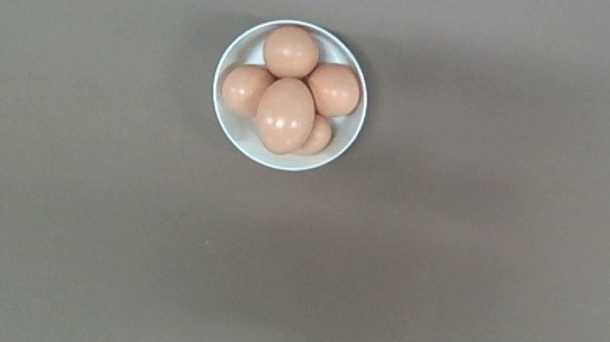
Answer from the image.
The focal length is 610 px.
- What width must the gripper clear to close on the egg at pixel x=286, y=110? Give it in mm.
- 42mm
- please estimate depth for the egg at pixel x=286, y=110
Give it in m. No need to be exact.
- 0.44m
